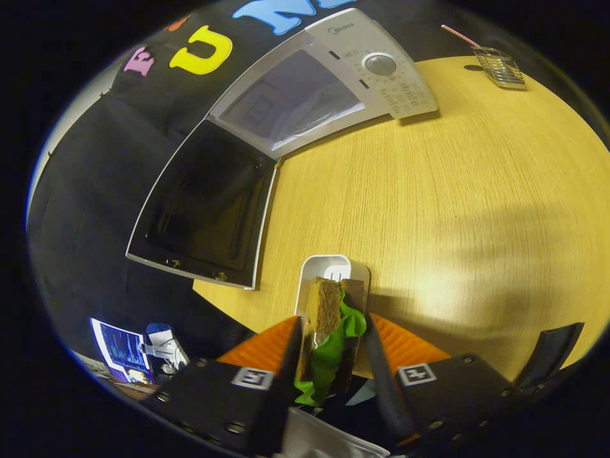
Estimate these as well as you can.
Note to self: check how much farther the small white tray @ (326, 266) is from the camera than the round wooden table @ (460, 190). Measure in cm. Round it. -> 7 centimeters
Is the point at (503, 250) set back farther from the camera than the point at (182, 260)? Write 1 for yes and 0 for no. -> 0
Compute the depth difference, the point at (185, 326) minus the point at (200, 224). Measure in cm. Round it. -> 64 centimeters
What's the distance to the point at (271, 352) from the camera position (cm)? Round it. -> 9 centimeters
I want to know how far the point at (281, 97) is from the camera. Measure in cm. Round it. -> 32 centimeters
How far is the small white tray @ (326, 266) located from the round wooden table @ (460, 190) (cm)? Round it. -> 19 centimeters
